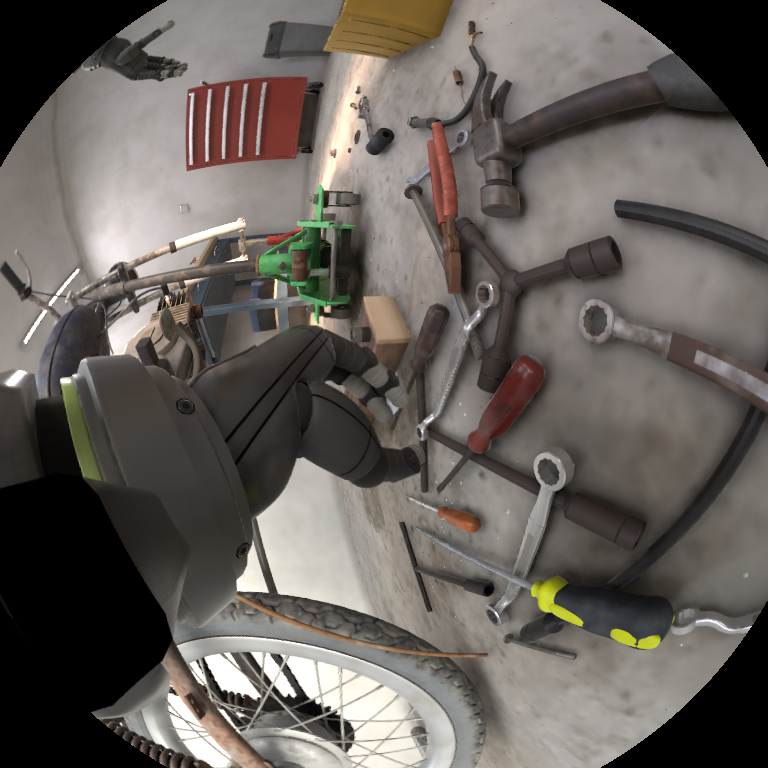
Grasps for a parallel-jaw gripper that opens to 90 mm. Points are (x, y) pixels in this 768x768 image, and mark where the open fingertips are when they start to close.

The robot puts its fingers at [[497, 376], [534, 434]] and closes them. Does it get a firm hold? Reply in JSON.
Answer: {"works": false, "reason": "blocked"}

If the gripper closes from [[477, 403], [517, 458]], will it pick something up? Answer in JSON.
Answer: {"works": true}

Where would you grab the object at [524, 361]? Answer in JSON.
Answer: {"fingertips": [[485, 404], [523, 447]]}

